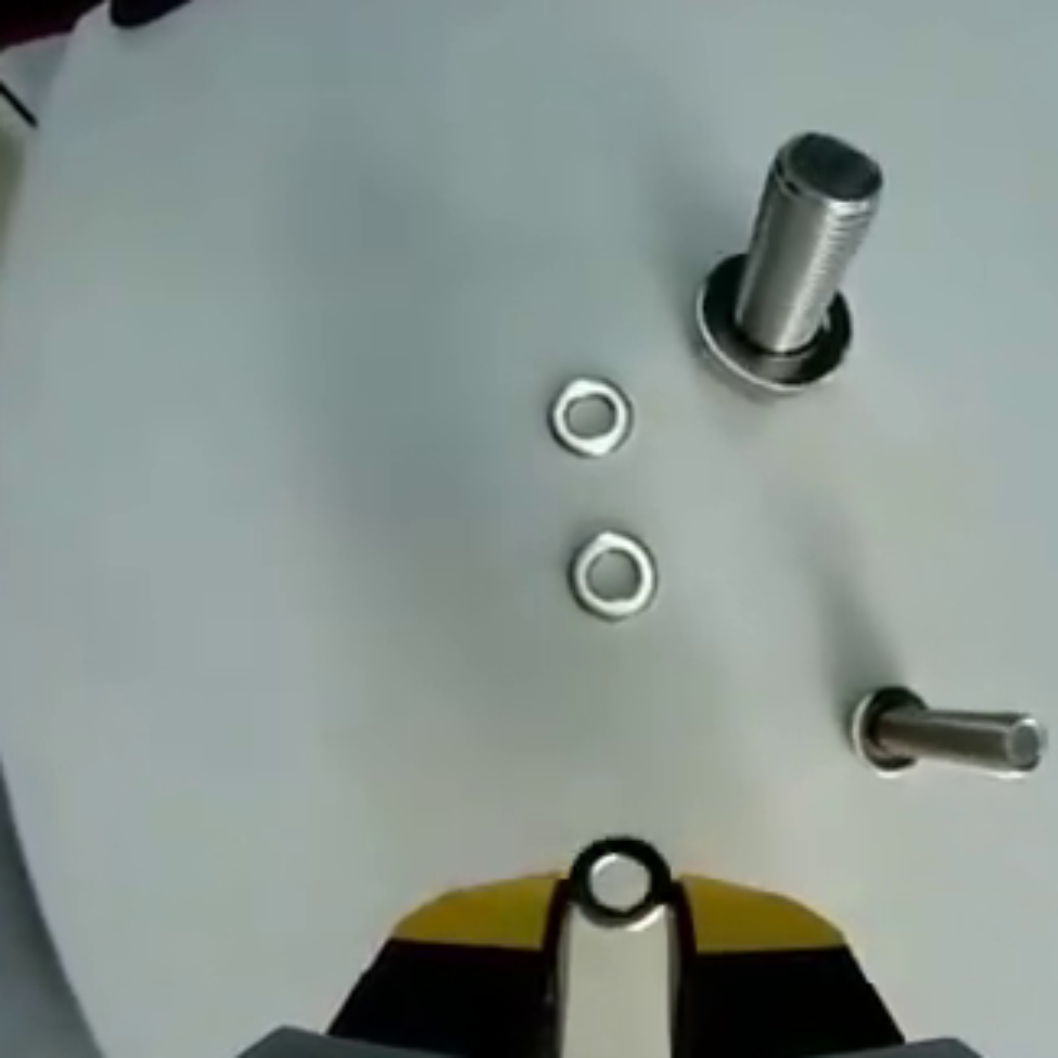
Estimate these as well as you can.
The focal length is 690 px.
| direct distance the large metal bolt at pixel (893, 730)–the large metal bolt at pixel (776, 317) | 8.7 centimetres |
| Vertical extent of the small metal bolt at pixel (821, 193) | 6.7 centimetres |
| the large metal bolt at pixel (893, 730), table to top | 6.1 centimetres |
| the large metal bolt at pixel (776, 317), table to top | 6.7 centimetres |
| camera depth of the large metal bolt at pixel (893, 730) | 13.0 centimetres |
